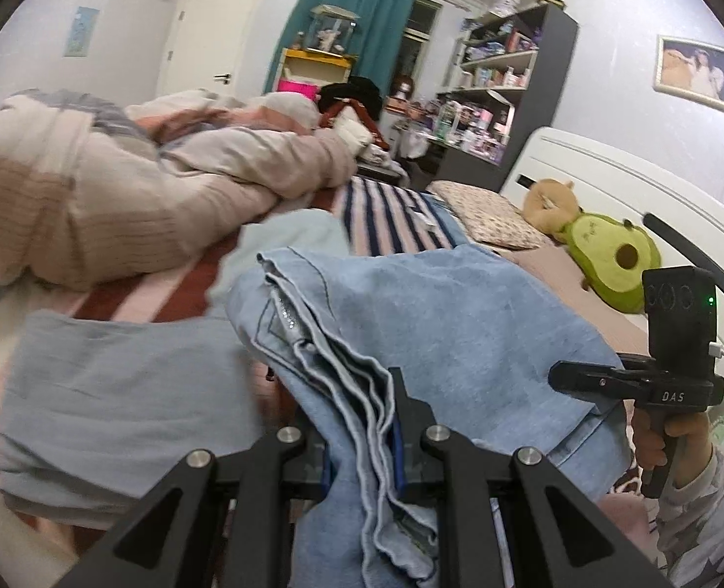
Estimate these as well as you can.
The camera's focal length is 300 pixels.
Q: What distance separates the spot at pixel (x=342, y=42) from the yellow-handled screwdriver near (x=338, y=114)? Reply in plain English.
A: I don't see the yellow-handled screwdriver anywhere in the frame.
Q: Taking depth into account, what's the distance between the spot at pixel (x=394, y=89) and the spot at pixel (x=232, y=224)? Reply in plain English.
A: The distance separating the spot at pixel (x=394, y=89) and the spot at pixel (x=232, y=224) is roughly 2910 mm.
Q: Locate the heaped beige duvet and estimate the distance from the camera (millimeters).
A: (x=143, y=198), 332 mm
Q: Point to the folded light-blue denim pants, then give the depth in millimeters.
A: (x=443, y=321), 155 mm
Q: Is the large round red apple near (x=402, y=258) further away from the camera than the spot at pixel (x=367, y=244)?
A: I can't answer that: there isn't a large round red apple in the photo.
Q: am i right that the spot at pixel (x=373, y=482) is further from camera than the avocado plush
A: No
